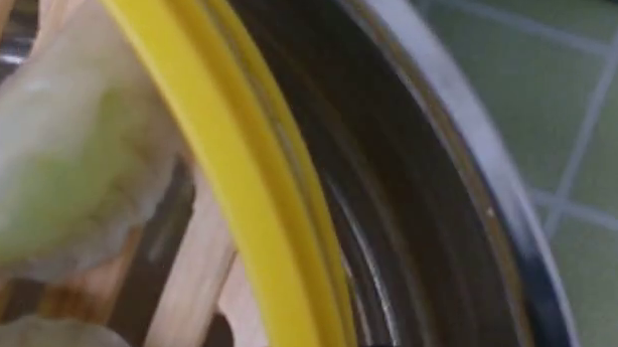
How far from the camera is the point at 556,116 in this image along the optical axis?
0.729ft

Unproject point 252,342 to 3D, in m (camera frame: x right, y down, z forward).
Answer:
(-0.008, 0.023, 0.121)

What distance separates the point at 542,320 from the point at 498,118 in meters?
0.085

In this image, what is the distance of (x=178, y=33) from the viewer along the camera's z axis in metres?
0.077

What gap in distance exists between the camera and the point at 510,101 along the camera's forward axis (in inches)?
8.82

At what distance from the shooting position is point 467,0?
0.750 ft

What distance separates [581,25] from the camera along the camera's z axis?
0.224m

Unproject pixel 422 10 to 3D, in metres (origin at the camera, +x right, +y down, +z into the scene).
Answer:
(0.028, -0.041, 0.230)

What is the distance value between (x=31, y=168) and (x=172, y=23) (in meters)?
0.043

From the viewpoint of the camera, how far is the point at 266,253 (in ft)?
0.261

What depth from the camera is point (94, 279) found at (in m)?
0.122

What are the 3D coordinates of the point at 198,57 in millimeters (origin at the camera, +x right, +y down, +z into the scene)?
(-9, -10, 77)

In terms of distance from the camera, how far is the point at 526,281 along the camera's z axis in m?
0.148

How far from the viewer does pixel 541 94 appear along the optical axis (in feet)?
0.733
